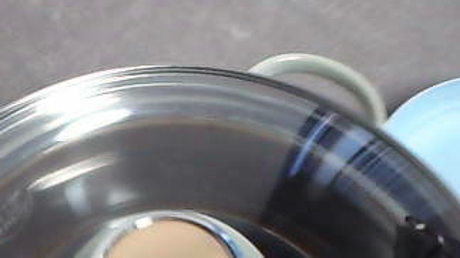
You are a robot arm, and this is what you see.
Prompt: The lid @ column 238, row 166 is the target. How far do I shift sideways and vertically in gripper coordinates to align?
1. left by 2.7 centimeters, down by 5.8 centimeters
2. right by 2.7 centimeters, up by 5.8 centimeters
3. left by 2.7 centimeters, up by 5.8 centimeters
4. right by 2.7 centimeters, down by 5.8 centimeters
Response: 4. right by 2.7 centimeters, down by 5.8 centimeters

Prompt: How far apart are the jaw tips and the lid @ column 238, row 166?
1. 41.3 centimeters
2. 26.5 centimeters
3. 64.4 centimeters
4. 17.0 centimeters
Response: 4. 17.0 centimeters

